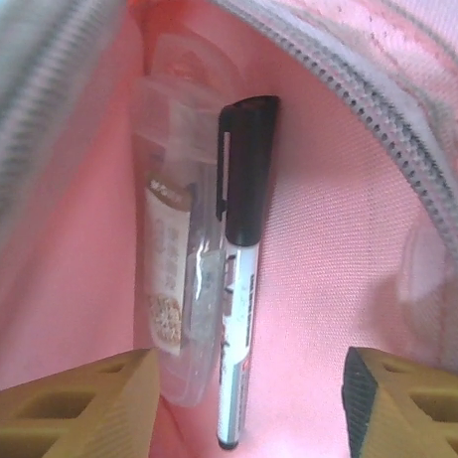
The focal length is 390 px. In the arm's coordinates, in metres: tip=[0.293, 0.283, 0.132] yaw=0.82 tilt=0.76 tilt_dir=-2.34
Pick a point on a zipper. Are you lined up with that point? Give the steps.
Zipper: pixel (406, 138)
Going straight down, the gripper lands at: (330, 316)
Error right in the picture ≈ 0.020 m
Error up in the picture ≈ 0.057 m
Picture right, in the arm's axes = (cos(yaw), sin(yaw)) = (cos(0.82), sin(0.82)) = (0.682, 0.731)
Picture up, in the arm's axes = (-sin(yaw), cos(yaw)) = (-0.731, 0.682)
Move = error right × picture right + error up × picture up = 0.020 × (0.682, 0.731) + 0.057 × (-0.731, 0.682) = (-0.028, 0.053) m
Target = tip + move = (0.293, 0.283) + (-0.028, 0.053) = (0.265, 0.336) m
Distance to move = √((-0.028)² + 0.053²) = 0.060 m
Lined up (within 0.02 m)? 0.060 ≥ 0.02, so no
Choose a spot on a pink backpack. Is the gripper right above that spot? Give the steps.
Pink backpack: pixel (426, 123)
Going straight down, the gripper lands at: (330, 316)
Error right in the picture ≈ 0.020 m
Error up in the picture ≈ 0.059 m
Picture right, in the arm's axes = (cos(yaw), sin(yaw)) = (cos(0.82), sin(0.82)) = (0.682, 0.731)
Picture up, in the arm's axes = (-sin(yaw), cos(yaw)) = (-0.731, 0.682)
Move = error right × picture right + error up × picture up = 0.020 × (0.682, 0.731) + 0.059 × (-0.731, 0.682) = (-0.029, 0.055) m
Target = tip + move = (0.293, 0.283) + (-0.029, 0.055) = (0.264, 0.338) m
Distance to move = √((-0.029)² + 0.055²) = 0.062 m
Lined up (within 0.02 m)? 0.062 ≥ 0.02, so no
